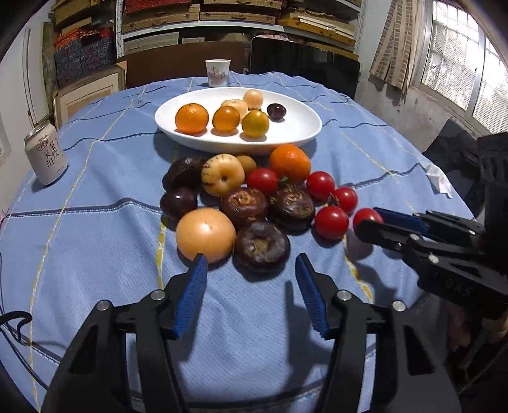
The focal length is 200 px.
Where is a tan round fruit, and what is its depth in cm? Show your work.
Location: (223, 174)
Endpoints: (202, 185), (240, 163)
Size in the image = √((240 - 202)² + (185 - 163)²) = 44 px
Physical size ≈ 3.9 cm
Depth = focal length · physical size / size in the image = 200 · 3.9 / 44 = 17.7 cm
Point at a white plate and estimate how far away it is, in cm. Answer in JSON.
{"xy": [300, 125], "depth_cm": 29.4}
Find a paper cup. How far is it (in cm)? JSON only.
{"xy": [217, 68], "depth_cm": 42.6}
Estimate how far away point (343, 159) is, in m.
0.259
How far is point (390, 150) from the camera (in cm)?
30.6
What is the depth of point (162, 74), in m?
0.977
